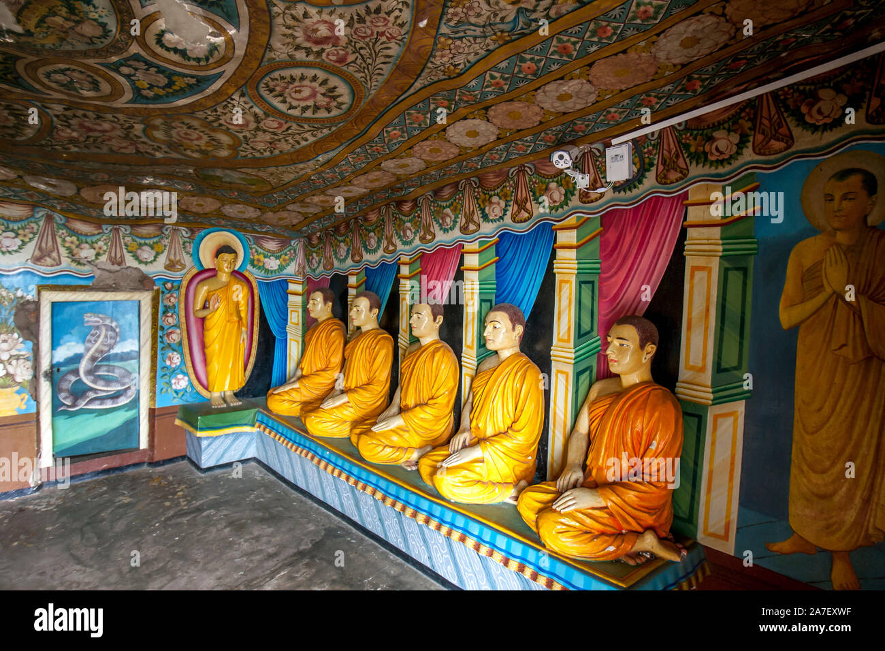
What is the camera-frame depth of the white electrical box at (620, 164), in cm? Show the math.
Opposite edges: (619, 144), (619, 181)
True size across the view ~ 23.2 cm
Size in pixels = 181 - 144 = 37 px
Focal length ~ 430 px
Depth = focal length * true size / size in pixels = 430 * 23.2 / 37 = 269.6 cm
